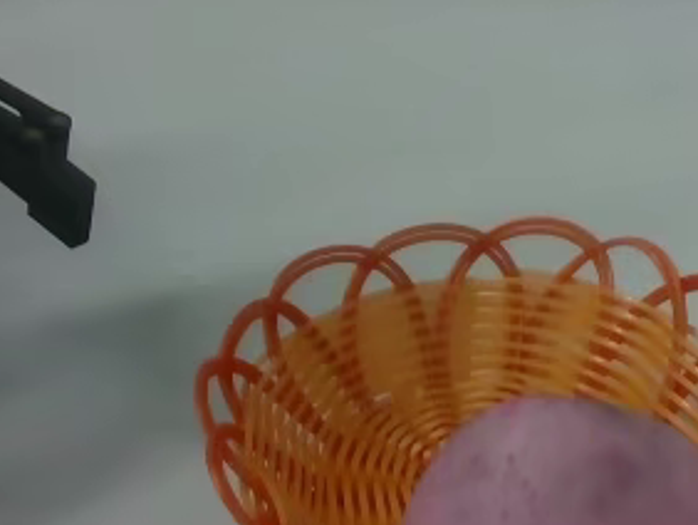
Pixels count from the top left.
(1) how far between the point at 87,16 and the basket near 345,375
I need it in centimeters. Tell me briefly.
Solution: Estimated: 42.6 centimetres.
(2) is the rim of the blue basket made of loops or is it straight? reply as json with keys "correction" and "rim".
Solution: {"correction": "the basket is orange, not blue", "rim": "loops"}
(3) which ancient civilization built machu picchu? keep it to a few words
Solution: the inca
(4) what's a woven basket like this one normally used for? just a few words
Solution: holding fruit, bread or snacks
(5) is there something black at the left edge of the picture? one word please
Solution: yes
